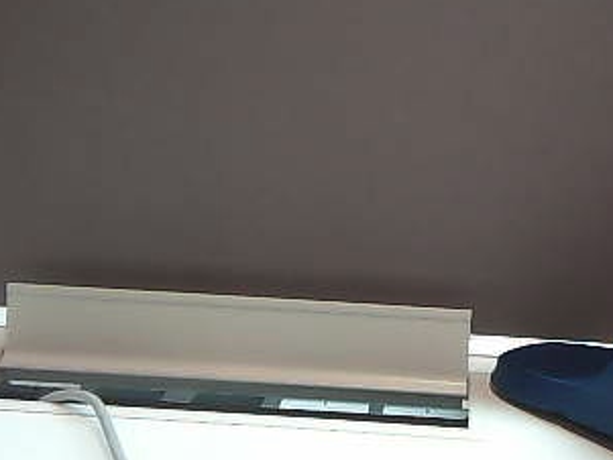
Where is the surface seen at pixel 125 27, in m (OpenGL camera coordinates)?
(-0.143, 0.162, -0.758)

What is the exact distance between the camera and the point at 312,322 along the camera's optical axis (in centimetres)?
74.6

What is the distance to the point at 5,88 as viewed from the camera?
0.79 meters

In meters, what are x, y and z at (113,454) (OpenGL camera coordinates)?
(-0.117, -0.138, -0.599)

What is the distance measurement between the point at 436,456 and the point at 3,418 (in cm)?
29.0

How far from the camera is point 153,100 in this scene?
0.77 metres

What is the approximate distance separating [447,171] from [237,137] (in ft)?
0.57

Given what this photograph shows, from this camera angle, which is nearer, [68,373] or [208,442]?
[208,442]

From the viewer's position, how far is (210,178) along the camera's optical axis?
30.67 inches

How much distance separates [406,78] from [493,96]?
0.235 ft

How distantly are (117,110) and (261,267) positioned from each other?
174 millimetres

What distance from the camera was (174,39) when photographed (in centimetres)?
75.4

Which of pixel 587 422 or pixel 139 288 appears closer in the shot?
pixel 587 422

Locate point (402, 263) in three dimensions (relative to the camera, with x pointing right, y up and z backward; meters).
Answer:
(0.080, -0.028, -0.775)

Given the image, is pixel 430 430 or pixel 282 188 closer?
pixel 430 430

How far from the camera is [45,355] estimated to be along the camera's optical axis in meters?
0.76

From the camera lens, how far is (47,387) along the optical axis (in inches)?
27.76

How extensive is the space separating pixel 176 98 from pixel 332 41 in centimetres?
13.7

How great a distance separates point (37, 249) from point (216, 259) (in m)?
0.15

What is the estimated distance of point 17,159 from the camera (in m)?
0.80

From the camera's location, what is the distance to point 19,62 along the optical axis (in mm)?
778
